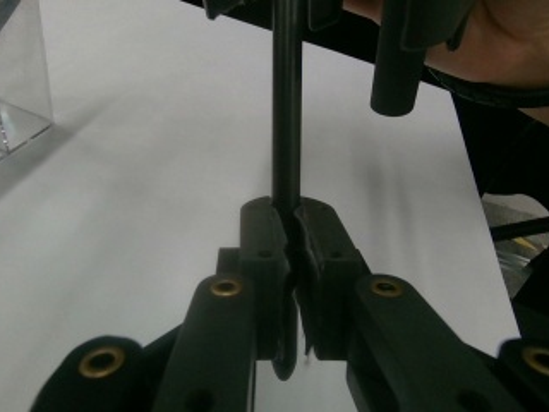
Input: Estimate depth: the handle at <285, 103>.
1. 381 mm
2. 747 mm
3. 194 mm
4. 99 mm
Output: 4. 99 mm
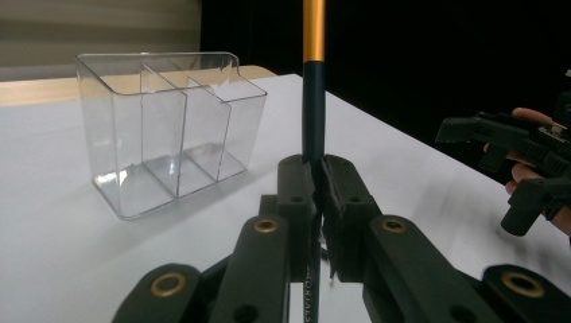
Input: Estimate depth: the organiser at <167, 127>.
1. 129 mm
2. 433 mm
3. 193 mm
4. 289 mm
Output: 3. 193 mm
